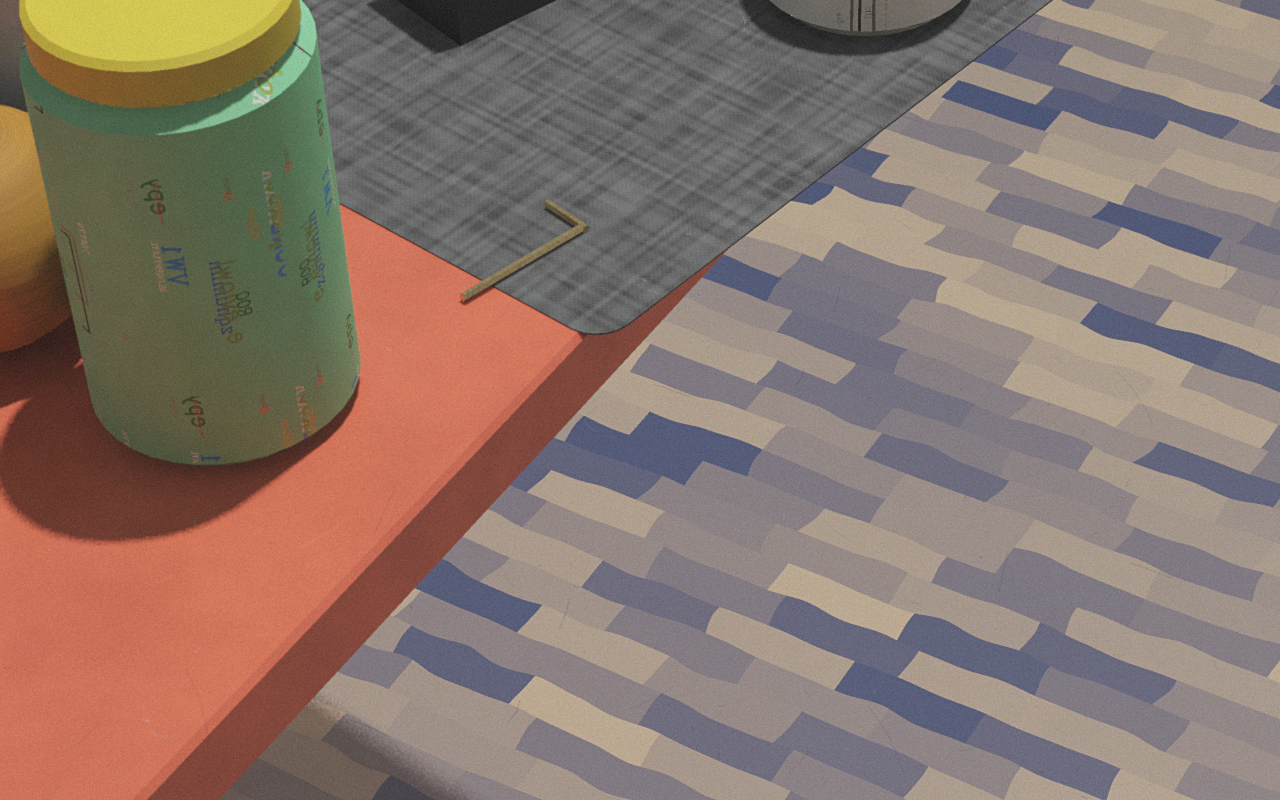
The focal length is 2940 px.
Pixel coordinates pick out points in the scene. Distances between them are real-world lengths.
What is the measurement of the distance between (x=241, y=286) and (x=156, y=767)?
0.441ft

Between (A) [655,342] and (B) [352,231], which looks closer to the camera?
(B) [352,231]

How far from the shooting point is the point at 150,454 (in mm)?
852

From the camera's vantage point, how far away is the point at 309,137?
0.80 metres

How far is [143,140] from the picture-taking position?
772 mm

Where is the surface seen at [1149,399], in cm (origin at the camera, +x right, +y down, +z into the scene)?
(35.0, 0.0, 202.2)

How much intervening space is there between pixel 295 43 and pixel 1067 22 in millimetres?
1645

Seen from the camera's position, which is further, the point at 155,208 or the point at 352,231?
the point at 352,231

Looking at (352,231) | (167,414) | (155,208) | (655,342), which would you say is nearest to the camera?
(155,208)

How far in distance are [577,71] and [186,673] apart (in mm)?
293

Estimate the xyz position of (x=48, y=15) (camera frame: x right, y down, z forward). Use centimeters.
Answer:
(-15.7, -10.2, 77.9)

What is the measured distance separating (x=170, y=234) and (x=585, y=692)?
42.27 inches

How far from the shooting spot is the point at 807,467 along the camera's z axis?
6.510 feet

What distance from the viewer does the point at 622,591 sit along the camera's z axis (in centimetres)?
190.3

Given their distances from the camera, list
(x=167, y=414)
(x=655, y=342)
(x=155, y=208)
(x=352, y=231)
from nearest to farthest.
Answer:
(x=155, y=208) < (x=167, y=414) < (x=352, y=231) < (x=655, y=342)

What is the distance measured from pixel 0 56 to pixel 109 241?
126 mm

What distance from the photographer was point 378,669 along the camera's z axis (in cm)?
186.0

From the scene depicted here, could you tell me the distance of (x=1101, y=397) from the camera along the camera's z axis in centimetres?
202.5

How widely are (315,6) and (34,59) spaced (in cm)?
26.2

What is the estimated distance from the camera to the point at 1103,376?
2.04m

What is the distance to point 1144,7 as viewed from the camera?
2376 mm

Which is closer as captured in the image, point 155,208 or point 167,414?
point 155,208

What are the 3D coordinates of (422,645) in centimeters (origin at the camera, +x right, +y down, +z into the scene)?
(-13.9, 15.6, 187.4)
